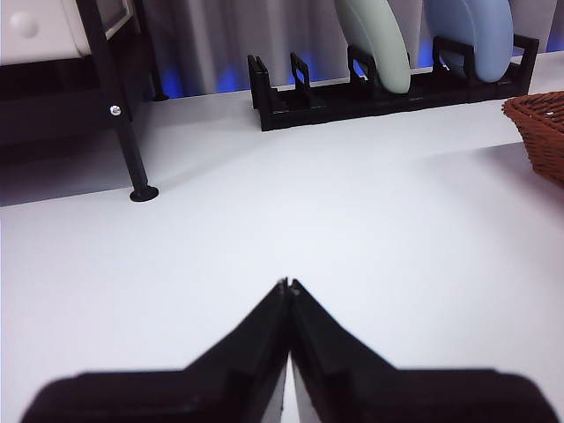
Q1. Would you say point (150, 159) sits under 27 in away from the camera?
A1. Yep.

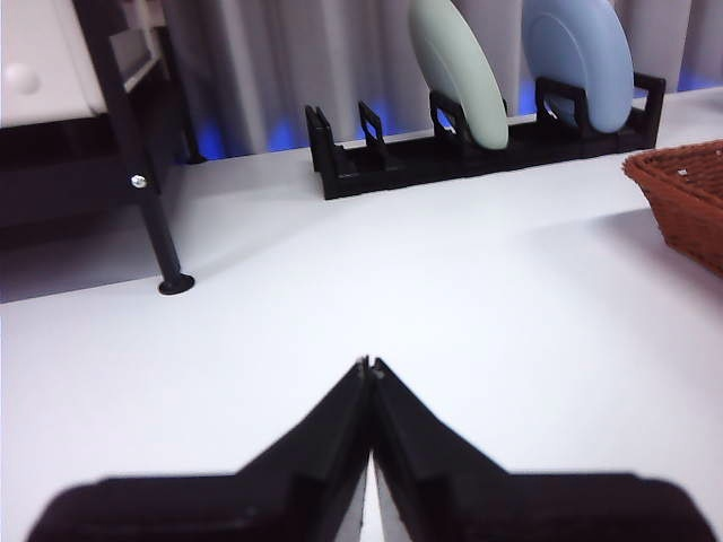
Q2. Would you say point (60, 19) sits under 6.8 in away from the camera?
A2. Nope.

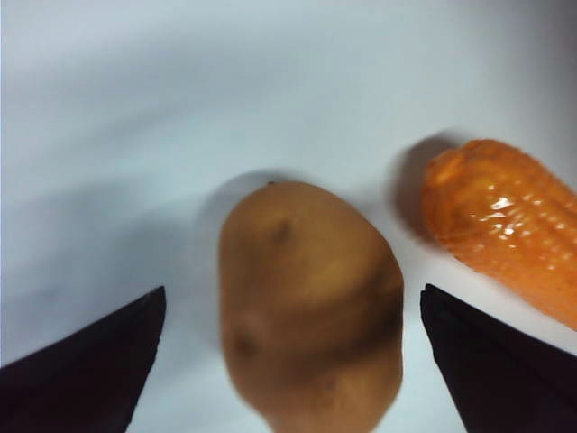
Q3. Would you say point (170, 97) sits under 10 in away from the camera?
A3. Yep.

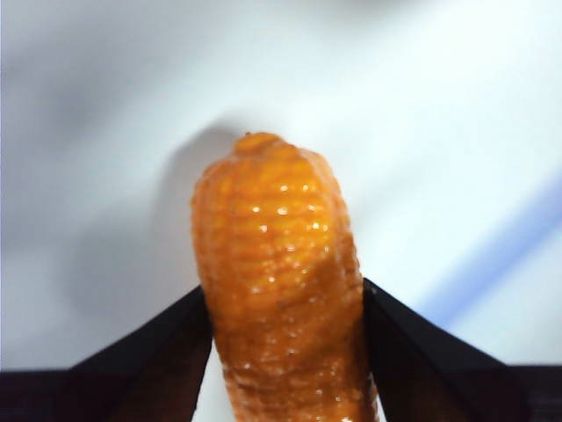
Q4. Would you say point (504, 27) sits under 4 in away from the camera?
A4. Nope.

